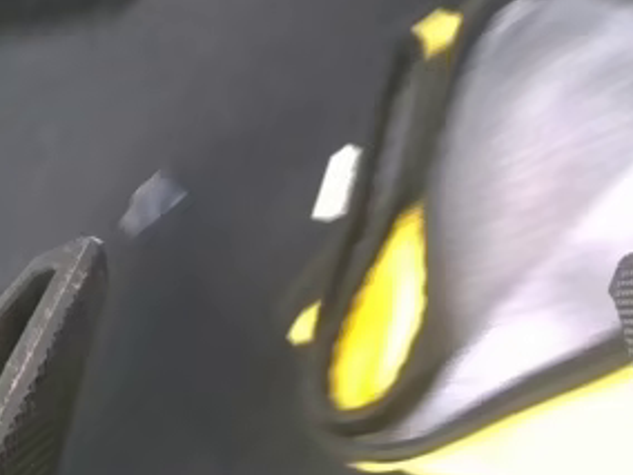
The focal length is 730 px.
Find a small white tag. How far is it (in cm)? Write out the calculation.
Position in the image: (330, 206)
Edge pixels: (327, 220), (346, 145)
Span in pixels = sqrt((346 - 327)^2 + (220 - 145)^2) = 77 px
Real span ≈ 2.9 cm
Depth = focal length * real span / span in pixels = 730 * 2.9 / 77 = 27.5 cm
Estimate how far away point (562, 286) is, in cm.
20.6
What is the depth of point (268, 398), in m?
0.256
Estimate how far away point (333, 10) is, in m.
0.272
